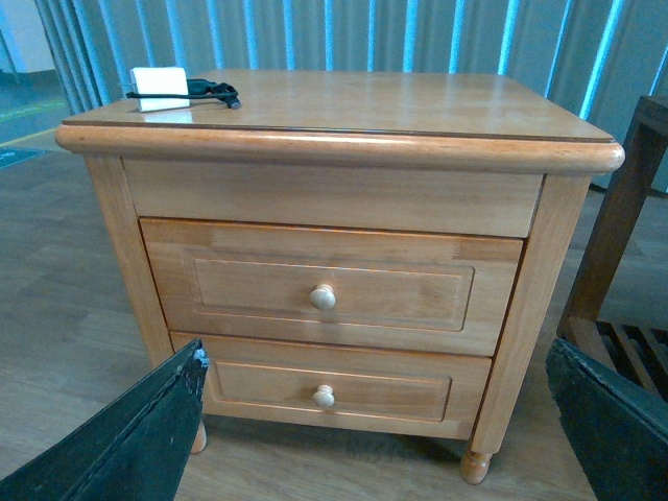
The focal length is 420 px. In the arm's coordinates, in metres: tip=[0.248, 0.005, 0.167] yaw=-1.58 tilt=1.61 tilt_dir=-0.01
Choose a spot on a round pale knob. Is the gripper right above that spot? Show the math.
Round pale knob: at (321, 297)
Where the gripper would land: below the picture
Gap right in the picture ≈ -0.024 m
Gap up in the picture ≈ 0.266 m
Picture right, in the arm's axes = (cos(yaw), sin(yaw)) = (cos(-1.58), sin(-1.58)) = (-0.009, -1.000)
Picture up, in the arm's axes = (-sin(yaw), cos(yaw)) = (1.000, -0.009)
Move = gap right · picture right + gap up · picture up = -0.024 · (-0.009, -1.000) + 0.266 · (1.000, -0.009) = (0.266, 0.022) m
Target = tip + move = (0.248, 0.005) + (0.266, 0.022) = (0.514, 0.027) m
Length of the move = √(0.266² + 0.022²) = 0.267 m
Lined up (within 0.02 m)? 0.267 ≥ 0.02, so no
